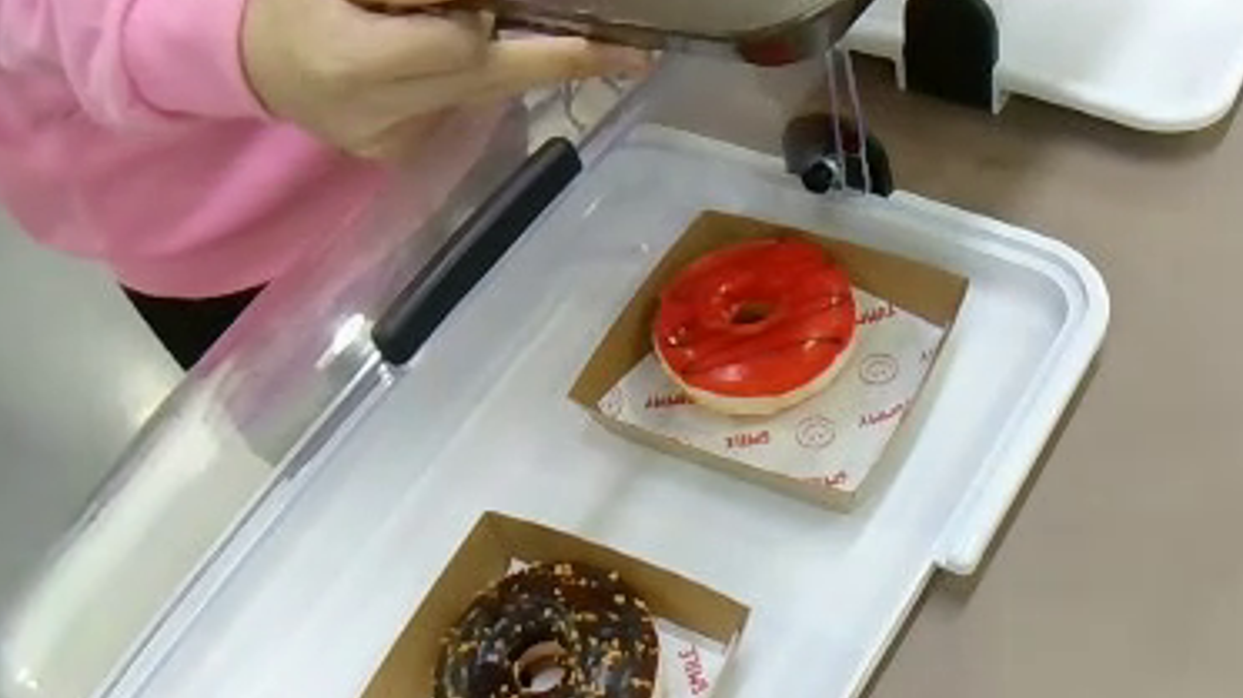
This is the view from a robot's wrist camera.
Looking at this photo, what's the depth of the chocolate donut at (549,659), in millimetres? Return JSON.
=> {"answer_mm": 462}
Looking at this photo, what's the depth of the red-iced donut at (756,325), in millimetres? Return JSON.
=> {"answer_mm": 531}
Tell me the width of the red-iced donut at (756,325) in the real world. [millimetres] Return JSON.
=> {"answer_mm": 88}
